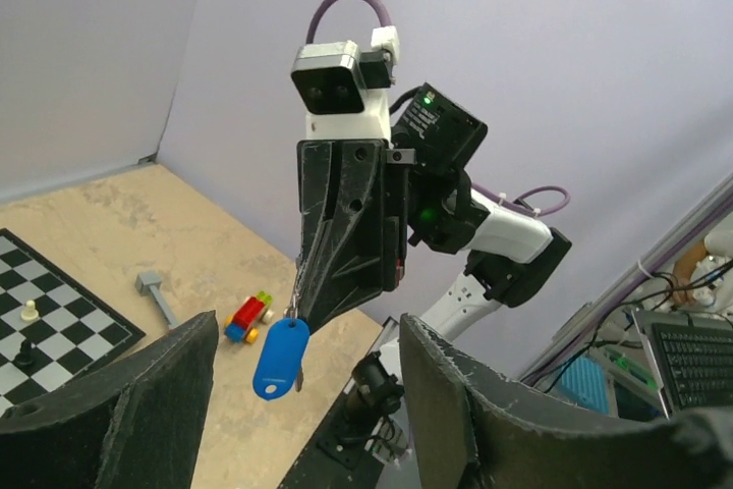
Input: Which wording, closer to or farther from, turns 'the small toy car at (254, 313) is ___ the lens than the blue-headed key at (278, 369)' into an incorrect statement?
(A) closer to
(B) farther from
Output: (A)
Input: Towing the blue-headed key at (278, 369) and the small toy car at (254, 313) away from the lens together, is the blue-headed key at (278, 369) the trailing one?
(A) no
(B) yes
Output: (B)
